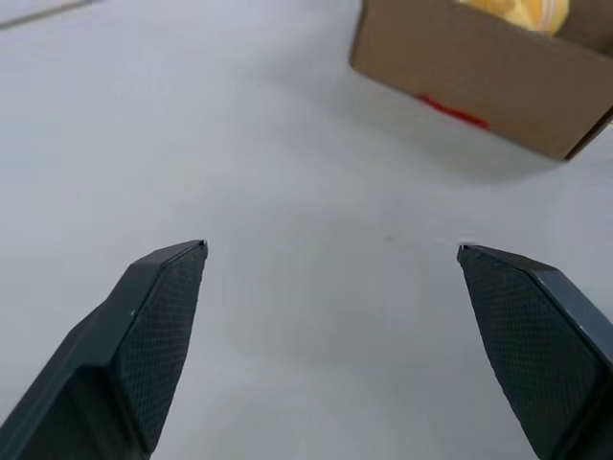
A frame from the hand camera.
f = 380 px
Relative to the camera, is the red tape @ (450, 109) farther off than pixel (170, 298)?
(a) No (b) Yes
(b) Yes

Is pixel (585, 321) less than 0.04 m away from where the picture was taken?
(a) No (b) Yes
(a) No

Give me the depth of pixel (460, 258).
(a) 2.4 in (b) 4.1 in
(b) 4.1 in

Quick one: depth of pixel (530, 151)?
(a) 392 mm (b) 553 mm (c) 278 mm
(c) 278 mm

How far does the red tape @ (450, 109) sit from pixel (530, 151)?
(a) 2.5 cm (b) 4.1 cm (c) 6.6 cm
(c) 6.6 cm

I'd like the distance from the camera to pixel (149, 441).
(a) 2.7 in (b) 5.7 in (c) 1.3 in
(a) 2.7 in

